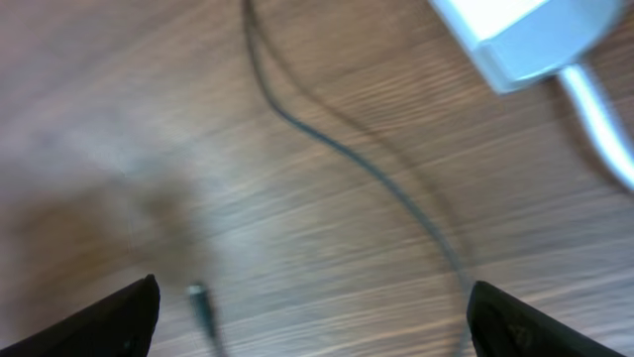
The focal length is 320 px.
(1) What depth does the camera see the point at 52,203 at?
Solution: Approximately 28.1 cm
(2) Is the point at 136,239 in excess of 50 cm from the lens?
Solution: No
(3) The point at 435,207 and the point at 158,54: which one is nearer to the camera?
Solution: The point at 435,207
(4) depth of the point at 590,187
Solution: Approximately 18.0 cm
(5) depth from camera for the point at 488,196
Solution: Approximately 19.3 cm
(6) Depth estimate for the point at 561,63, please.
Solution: Approximately 16.8 cm
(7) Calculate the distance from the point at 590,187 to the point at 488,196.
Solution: Approximately 5.3 cm
